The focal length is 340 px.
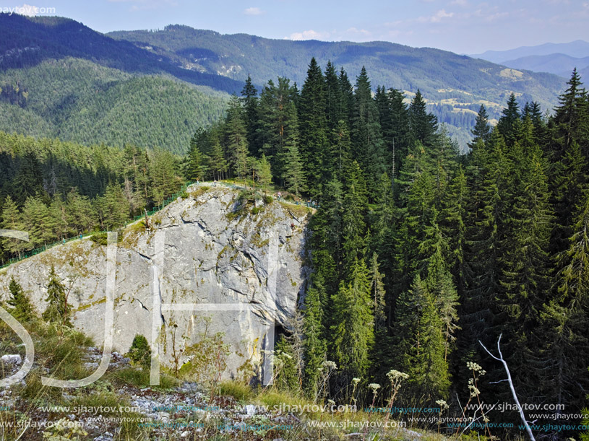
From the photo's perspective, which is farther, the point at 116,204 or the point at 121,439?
the point at 116,204

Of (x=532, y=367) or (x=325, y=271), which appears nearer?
(x=532, y=367)

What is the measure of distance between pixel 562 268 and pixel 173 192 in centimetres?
4288

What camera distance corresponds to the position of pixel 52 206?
48097 millimetres

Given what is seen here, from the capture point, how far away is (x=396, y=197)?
121ft

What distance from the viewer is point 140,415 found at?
19.9 ft

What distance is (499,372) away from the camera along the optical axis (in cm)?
2083

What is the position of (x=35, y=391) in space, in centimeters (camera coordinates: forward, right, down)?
(573, -448, 295)

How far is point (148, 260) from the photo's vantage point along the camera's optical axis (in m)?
41.2

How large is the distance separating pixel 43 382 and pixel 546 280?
2411cm

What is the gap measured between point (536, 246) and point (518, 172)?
20.7ft

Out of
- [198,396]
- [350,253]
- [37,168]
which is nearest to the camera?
[198,396]

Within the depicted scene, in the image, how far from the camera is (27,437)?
4583mm

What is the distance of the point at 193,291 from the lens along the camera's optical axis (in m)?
41.6

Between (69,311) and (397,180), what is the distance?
28202mm

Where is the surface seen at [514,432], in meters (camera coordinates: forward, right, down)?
(17.24, 10.77, 10.40)

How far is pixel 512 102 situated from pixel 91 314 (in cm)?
5734

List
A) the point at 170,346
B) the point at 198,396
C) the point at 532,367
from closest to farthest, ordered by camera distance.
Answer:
the point at 198,396, the point at 532,367, the point at 170,346

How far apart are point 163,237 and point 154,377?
116 ft

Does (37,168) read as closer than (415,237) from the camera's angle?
No

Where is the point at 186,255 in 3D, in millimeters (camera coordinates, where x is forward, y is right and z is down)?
(41675, -13299, 4263)

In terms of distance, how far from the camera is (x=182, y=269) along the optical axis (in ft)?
137

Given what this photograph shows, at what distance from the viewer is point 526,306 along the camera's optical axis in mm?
21058
